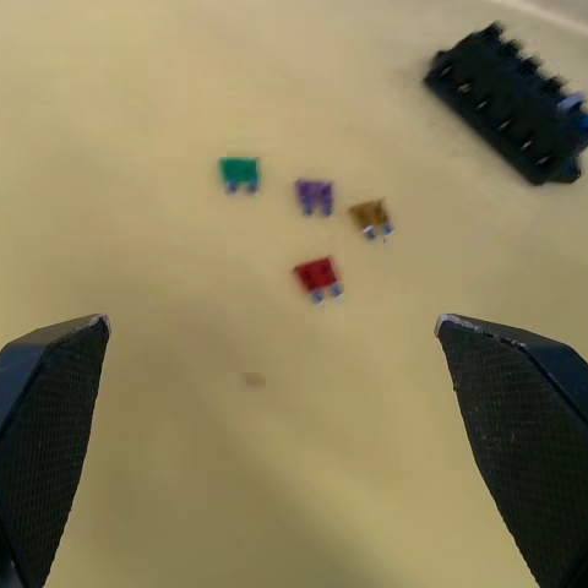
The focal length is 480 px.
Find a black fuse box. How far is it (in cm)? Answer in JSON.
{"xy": [517, 103], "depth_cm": 26.2}
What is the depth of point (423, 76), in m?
0.30
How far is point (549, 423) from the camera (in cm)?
6.8
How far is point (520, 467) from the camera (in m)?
0.07
